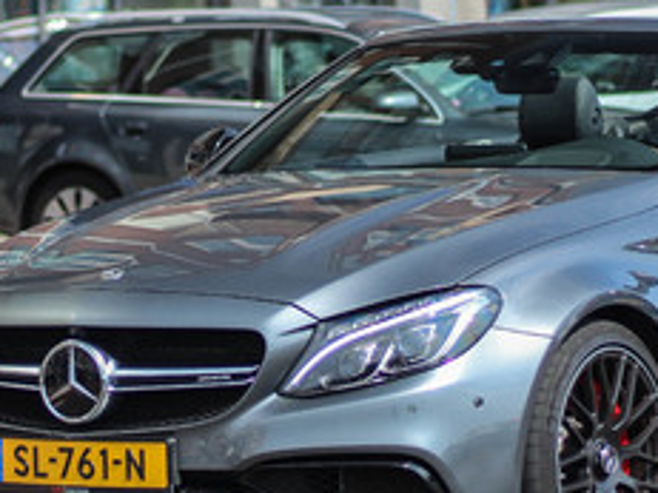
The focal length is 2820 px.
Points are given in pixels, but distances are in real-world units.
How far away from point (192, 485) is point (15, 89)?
11.0 metres

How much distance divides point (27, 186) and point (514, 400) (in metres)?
10.7

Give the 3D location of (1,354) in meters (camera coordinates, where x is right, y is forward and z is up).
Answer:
(-0.81, 6.98, -0.27)

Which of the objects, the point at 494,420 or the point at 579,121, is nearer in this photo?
the point at 494,420

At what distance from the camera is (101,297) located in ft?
22.5

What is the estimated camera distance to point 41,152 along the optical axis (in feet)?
55.9

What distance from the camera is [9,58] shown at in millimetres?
23910

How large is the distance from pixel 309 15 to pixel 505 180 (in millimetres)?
9101

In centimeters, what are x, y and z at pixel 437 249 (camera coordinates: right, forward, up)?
(26, 689, -1)

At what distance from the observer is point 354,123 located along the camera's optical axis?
27.4 feet

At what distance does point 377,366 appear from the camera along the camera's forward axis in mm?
6619

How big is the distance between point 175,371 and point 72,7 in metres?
18.2

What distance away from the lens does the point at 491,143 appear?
7.99 metres

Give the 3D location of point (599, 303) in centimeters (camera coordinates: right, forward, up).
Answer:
(67, 701, -14)

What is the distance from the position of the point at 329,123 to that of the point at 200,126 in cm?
811

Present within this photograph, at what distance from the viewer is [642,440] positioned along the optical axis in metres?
7.14

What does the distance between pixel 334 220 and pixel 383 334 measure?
2.06 feet

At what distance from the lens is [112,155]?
55.2 ft

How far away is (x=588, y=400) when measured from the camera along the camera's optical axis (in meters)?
7.00
